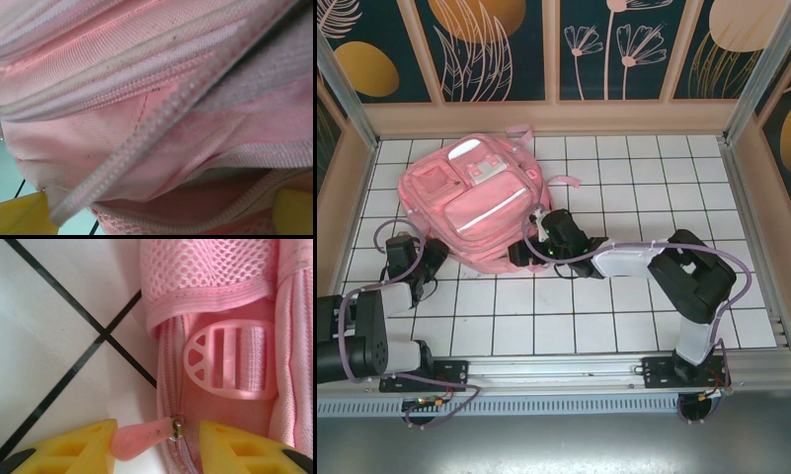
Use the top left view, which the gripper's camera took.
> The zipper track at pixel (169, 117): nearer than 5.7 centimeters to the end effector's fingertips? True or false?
true
